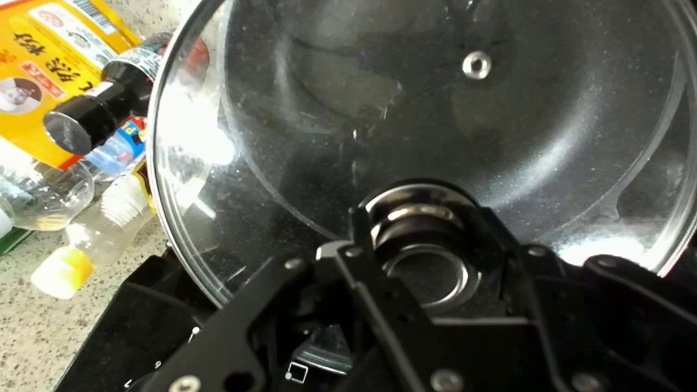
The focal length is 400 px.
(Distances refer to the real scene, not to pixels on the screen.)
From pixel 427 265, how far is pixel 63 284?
12.24 inches

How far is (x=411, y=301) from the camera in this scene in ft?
0.311

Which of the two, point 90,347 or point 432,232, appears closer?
point 432,232

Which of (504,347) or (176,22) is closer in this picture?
(504,347)

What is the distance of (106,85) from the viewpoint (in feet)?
0.961

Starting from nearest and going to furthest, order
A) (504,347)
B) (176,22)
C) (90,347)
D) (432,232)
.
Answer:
(504,347) → (432,232) → (90,347) → (176,22)

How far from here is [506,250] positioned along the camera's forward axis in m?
0.134

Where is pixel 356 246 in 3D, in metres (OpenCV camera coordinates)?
(0.002, 0.016, 0.132)

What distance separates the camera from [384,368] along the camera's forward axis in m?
0.083

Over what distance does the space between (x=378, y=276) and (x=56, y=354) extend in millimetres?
407

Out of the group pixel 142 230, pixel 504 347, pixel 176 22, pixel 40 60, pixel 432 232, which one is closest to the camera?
pixel 504 347

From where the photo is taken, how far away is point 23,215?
288mm

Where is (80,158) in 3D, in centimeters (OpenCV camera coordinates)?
(-21.6, -3.1, 32.0)

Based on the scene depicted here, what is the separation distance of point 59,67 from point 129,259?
0.224 m

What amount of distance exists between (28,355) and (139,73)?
281 mm

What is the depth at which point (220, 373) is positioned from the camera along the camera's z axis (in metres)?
0.079

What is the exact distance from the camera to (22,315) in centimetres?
38.5

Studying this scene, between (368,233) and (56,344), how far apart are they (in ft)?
1.282

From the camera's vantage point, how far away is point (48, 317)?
0.390 metres

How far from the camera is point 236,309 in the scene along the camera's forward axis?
9.8 cm

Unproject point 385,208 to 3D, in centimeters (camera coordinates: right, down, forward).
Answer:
(1.5, 0.5, 16.9)

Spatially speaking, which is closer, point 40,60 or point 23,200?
point 23,200

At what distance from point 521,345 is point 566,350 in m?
0.014
